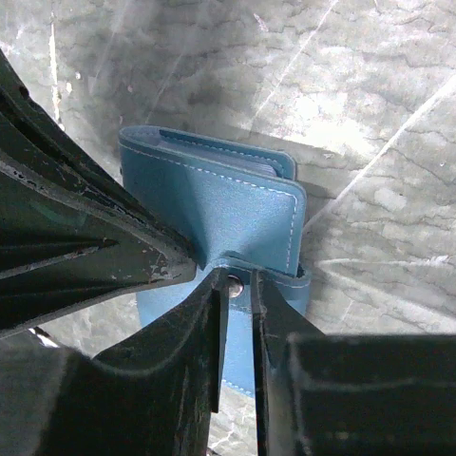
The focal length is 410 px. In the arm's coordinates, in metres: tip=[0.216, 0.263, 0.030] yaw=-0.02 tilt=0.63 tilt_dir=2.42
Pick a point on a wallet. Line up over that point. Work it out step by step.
Wallet: at (216, 185)
Spot straight below the gripper: (244, 273)
Error right in the image ≈ -0.012 m
Error up in the image ≈ 0.032 m
Image right, in the arm's axes = (cos(yaw), sin(yaw)) = (cos(-0.02), sin(-0.02)) = (1.000, -0.020)
Image up, in the arm's axes = (-sin(yaw), cos(yaw)) = (0.020, 1.000)
Move = error right · image right + error up · image up = -0.012 · (1.000, -0.020) + 0.032 · (0.020, 1.000) = (-0.011, 0.032) m
New position = tip + move = (0.216, 0.263) + (-0.011, 0.032) = (0.205, 0.295) m
Distance to move = √((-0.011)² + 0.032²) = 0.034 m
Already lined up (within 0.02 m)? 0.034 ≥ 0.02, so no
